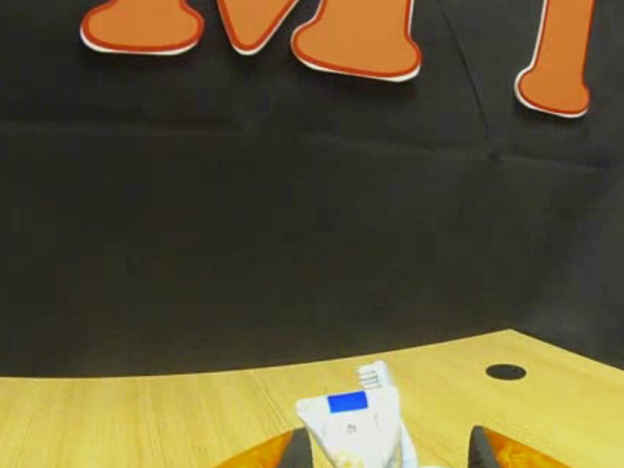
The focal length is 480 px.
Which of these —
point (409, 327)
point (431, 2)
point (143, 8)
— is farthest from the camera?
point (409, 327)

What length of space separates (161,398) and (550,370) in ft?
1.703

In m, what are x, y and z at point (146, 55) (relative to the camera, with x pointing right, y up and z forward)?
(-0.175, 0.202, 0.434)

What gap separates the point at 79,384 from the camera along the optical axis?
0.514 m

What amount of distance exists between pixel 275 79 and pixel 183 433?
1.424ft

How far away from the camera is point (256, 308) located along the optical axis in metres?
0.572

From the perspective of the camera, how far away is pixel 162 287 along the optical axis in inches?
20.56

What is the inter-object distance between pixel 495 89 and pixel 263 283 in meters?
0.424

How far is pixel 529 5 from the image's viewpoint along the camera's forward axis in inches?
22.27

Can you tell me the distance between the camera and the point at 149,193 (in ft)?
1.588

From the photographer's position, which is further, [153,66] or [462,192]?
[462,192]

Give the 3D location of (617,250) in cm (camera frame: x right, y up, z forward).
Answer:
(57.3, -3.6, 76.4)

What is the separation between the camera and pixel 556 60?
0.608 m

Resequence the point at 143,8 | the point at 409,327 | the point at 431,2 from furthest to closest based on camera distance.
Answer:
1. the point at 409,327
2. the point at 431,2
3. the point at 143,8

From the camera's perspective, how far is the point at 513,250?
2.232 feet

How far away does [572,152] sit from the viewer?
67.1cm

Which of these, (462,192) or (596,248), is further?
(596,248)

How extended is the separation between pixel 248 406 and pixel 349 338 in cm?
18.4

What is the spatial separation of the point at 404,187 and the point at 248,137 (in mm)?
209

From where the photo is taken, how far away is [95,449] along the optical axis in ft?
1.275

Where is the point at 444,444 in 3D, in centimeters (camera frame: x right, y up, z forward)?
(12.2, -23.4, 40.7)

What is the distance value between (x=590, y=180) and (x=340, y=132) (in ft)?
1.544

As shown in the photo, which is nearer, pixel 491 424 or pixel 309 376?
pixel 491 424
